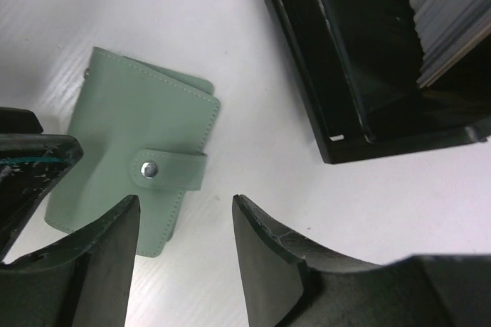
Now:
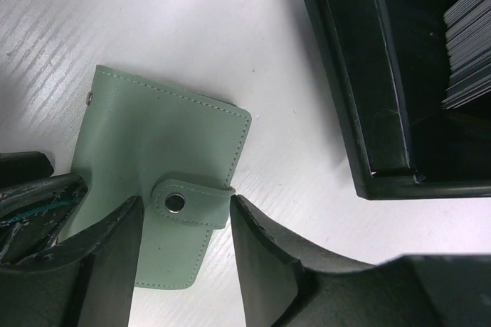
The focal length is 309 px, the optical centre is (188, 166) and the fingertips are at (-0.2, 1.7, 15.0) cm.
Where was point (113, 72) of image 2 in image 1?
[107, 53]
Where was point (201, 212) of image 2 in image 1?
[174, 176]
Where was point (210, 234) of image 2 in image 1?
[182, 196]
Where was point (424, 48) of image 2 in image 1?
[394, 33]
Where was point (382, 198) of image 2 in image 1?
[342, 161]
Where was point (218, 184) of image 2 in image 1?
[191, 151]
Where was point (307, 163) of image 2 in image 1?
[278, 135]
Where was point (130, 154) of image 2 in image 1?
[116, 124]
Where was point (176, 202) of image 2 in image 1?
[151, 169]
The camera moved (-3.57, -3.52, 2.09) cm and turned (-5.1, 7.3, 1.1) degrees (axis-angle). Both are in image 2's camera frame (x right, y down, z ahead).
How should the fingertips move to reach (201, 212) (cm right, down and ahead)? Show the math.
Same point in image 1: (174, 176)
Lens distortion: small
With the camera's turn undone = (174, 176) rotated by (5.1, -7.3, -1.1) degrees = (134, 149)
Disparity in x = 134 − 201 = -67 px
Pixels from centre = 134 − 188 = -54 px
Depth = (focal length × move right − pixels from centre × move ahead) / disparity = (309 × (-3.57) − (-54) × 2.09) / (-67) = (-1103.13 − (-112.86)) / (-67) = -990.27 / (-67) = 14.8 cm
Right of the camera = (x − centre x) × depth / focal length = (201 − 188) × 14.8 / 309 = 0.6 cm
Down from the camera = (y − centre y) × depth / focal length = (212 − 166) × 14.8 / 309 = 2.2 cm
Offset = (right, down, depth) − fingertips = (0.6, 2.2, 14.8) − (-0.2, 1.7, 15.0) = (0.8, 0.5, -0.2) cm
Between the fingers? yes
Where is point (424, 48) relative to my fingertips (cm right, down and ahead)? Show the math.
Same point in image 1: (394, 33)
Lens distortion: small
With the camera's turn undone = (394, 33) rotated by (5.1, -7.3, -1.1) degrees = (346, 7)
Disparity in x = 346 − 424 = -78 px
Pixels from centre = 346 − 188 = 158 px
Depth = (focal length × move right − pixels from centre × move ahead) / disparity = (309 × (-3.57) − 158 × 2.09) / (-78) = (-1103.13 − 330.22) / (-78) = -1433.35 / (-78) = 18.4 cm
Right of the camera ≈ 14.3 cm
Down from the camera ≈ -7.1 cm
Offset = (right, down, depth) − fingertips = (14.3, -7.1, 18.4) − (-0.2, 1.7, 15.0) = (14.5, -8.8, 3.4) cm
Between the fingers? no
